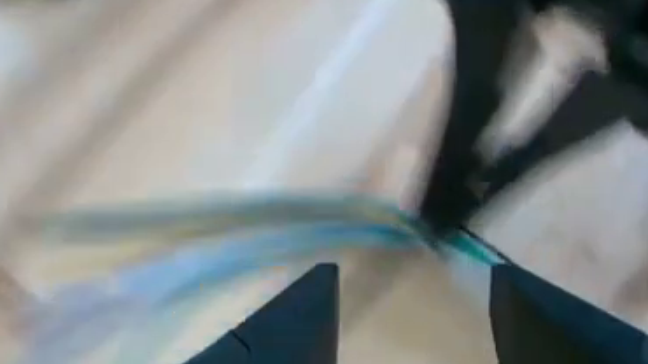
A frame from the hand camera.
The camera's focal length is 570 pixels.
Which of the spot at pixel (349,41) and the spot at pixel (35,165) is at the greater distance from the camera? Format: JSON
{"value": "spot at pixel (349,41)"}

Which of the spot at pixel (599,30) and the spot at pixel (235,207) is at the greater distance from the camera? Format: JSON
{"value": "spot at pixel (235,207)"}

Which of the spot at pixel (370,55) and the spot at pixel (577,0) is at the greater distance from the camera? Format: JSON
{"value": "spot at pixel (370,55)"}

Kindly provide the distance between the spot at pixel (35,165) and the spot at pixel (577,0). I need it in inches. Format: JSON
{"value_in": 9.1}

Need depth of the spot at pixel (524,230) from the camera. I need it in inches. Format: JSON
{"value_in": 9.8}

